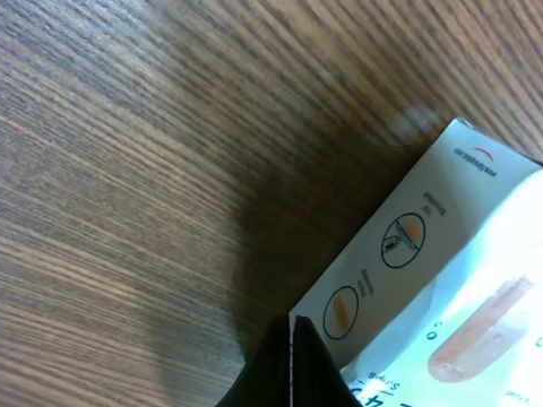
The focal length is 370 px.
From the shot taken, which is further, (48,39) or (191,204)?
(191,204)

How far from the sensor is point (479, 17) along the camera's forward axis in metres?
0.085

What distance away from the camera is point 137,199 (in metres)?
0.098

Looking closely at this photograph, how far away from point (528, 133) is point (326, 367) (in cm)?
8.8

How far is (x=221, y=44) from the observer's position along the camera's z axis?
0.083 m

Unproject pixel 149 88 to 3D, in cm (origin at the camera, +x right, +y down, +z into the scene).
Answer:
(-2.8, -2.6, 8.6)

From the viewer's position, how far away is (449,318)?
7.7cm

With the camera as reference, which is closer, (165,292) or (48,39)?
(48,39)

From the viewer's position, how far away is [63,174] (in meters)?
0.093

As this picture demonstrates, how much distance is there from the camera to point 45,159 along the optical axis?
91 mm

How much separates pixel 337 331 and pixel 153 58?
79 millimetres

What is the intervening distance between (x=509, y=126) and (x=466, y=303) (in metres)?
0.055

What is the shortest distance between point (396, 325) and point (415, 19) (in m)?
0.070

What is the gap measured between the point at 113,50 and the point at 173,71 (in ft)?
0.042

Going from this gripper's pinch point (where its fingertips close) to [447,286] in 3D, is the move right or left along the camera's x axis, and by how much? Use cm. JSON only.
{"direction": "right", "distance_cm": 3.1}

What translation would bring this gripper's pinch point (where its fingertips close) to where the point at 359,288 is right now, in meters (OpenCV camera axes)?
(0.018, -0.011, 0.000)

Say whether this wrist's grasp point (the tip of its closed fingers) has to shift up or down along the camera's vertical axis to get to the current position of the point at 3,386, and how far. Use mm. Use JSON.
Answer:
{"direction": "down", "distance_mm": 26}

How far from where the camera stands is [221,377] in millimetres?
133

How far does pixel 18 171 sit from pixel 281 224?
66 mm

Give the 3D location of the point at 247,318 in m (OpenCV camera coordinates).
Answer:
(-0.008, 0.038, 0.121)

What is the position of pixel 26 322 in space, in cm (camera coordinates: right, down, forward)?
(-7.2, 3.5, 11.3)

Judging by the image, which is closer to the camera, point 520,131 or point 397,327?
point 397,327

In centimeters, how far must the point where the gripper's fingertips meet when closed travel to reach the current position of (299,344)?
1.9

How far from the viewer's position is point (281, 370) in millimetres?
68

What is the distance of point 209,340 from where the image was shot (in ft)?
0.407
